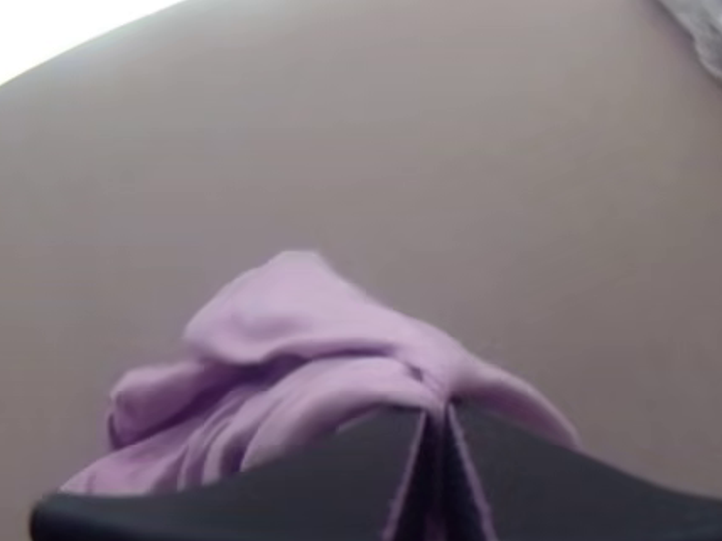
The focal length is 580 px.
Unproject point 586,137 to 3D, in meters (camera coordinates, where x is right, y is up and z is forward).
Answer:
(0.189, 0.114, 0.458)

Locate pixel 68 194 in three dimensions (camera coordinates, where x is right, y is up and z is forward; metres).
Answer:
(-0.212, 0.053, 0.380)

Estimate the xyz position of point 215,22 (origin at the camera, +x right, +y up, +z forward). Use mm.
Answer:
(-130, 211, 460)

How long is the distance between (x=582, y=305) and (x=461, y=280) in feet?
0.30

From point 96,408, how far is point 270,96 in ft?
0.85

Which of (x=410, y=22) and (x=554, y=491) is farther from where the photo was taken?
(x=410, y=22)

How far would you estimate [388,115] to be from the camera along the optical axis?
0.44 metres

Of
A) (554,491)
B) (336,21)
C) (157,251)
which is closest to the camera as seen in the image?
(554,491)

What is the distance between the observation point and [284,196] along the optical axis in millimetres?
400

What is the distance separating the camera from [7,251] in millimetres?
358

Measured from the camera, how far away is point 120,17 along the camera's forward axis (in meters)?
0.45

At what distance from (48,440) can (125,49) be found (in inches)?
12.32

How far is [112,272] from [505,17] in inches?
16.21

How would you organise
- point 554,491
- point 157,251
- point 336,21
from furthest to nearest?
point 336,21 → point 157,251 → point 554,491

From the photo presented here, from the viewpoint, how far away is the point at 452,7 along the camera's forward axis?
1.648 feet

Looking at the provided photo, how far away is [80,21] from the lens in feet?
1.78

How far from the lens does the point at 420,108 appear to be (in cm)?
44.5

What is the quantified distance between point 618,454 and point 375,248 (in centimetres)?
21.7

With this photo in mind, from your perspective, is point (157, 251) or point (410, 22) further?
point (410, 22)

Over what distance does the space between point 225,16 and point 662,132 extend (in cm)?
40.9

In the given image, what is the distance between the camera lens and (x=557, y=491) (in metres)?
0.06

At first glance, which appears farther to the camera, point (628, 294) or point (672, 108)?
point (672, 108)

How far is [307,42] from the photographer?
460mm
